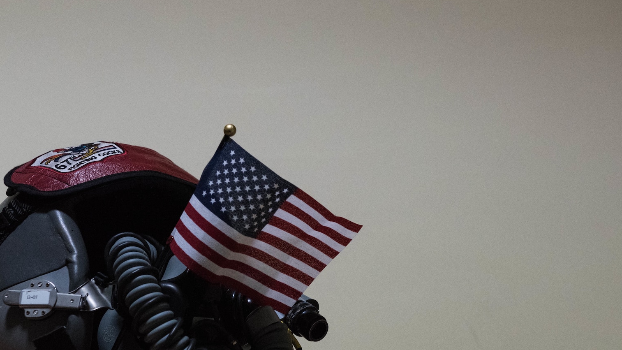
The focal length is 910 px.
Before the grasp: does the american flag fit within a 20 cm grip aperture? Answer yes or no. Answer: yes
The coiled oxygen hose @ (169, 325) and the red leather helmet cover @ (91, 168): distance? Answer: approximately 21.2 cm
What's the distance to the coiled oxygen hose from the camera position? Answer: approximately 82.5 cm
